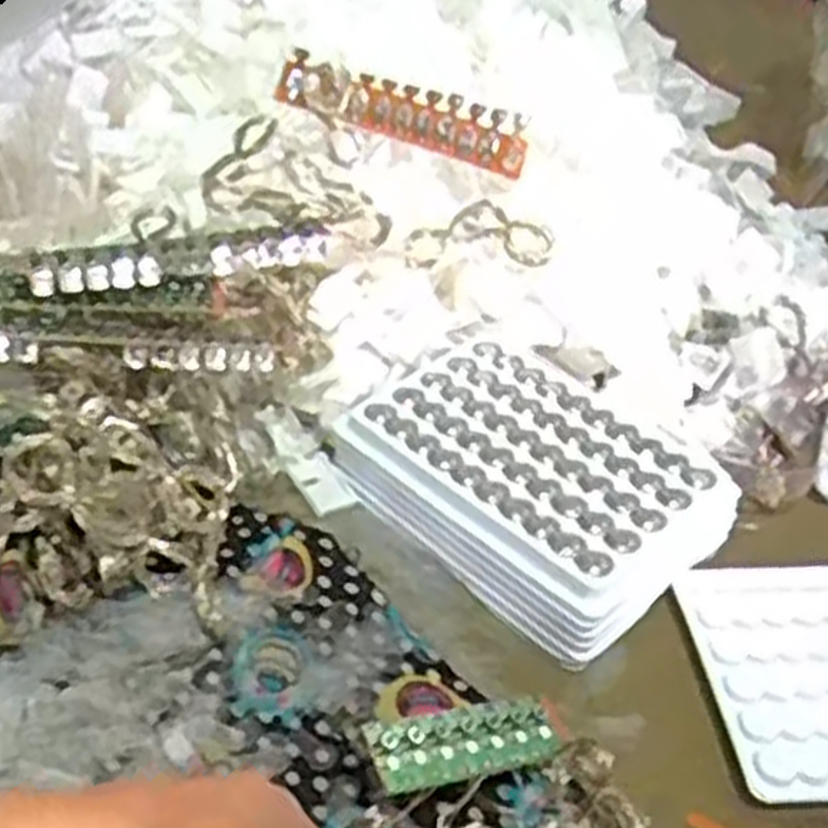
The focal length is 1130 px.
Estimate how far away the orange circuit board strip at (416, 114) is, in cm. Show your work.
Endpoints: (282, 68), (526, 151)
Actual size ≈ 11.3 cm
Size in the image = sqrt((526 - 282)^2 + (151 - 68)^2) = 258 px
Depth = focal length * actual size / size in the image = 1130 * 11.3 / 258 = 49.5 cm
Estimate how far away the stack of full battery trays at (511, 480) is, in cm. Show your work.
Endpoints: (382, 386), (650, 608)
Actual size ≈ 13.7 cm
Size in the image = sqrt((650 - 382)^2 + (608 - 386)^2) = 348 px
Depth = focal length * actual size / size in the image = 1130 * 13.7 / 348 = 44.5 cm
